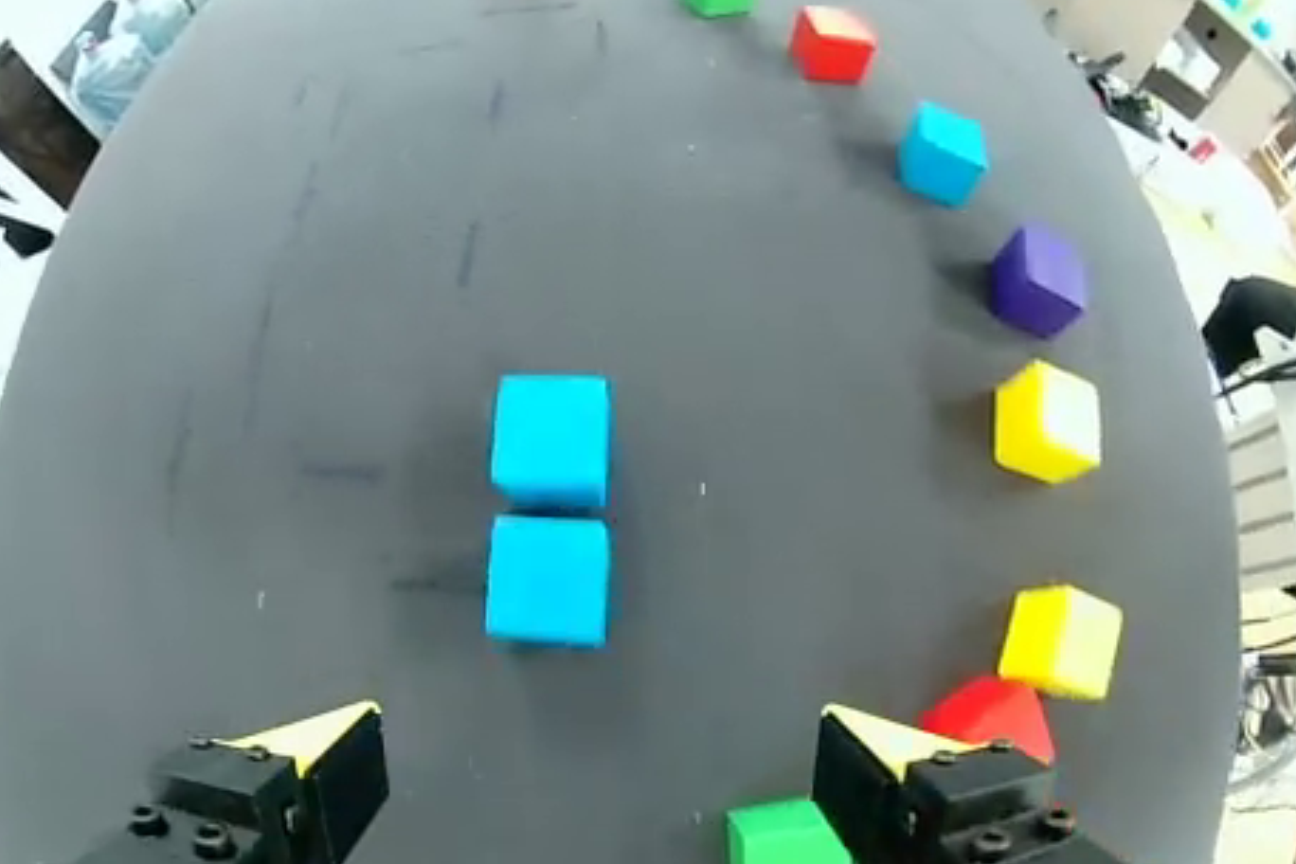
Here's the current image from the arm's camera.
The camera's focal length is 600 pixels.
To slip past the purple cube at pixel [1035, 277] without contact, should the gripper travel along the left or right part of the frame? left
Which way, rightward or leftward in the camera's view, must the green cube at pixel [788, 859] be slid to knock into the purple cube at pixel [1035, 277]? rightward
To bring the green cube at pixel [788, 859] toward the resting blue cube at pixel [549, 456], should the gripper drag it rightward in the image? no
